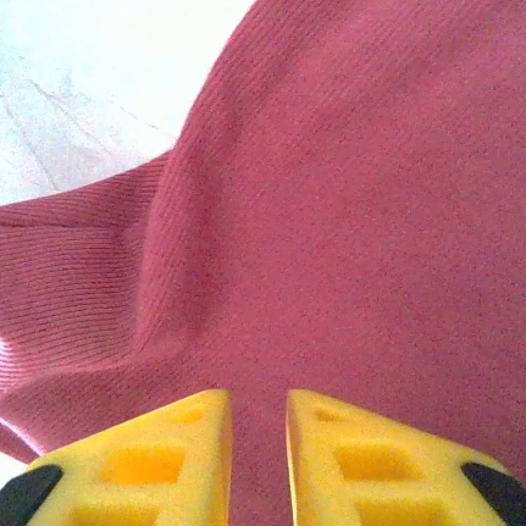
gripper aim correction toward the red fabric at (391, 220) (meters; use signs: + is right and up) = 0.03, 0.02
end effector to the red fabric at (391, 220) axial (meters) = 0.04
